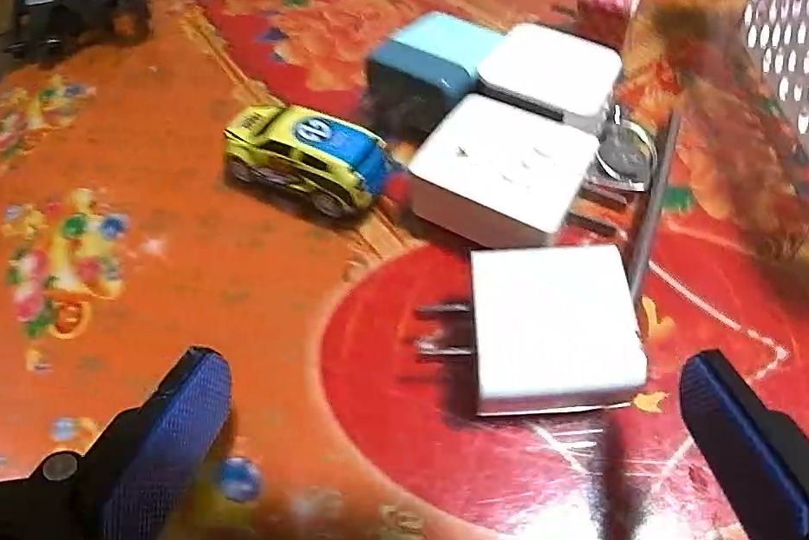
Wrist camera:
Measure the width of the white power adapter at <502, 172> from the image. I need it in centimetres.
5.0 centimetres
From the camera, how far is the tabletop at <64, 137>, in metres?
0.210 metres
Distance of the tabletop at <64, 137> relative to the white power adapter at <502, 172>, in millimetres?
214 millimetres
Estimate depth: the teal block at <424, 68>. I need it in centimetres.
19.2 centimetres
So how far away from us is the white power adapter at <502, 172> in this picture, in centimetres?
16.2 centimetres
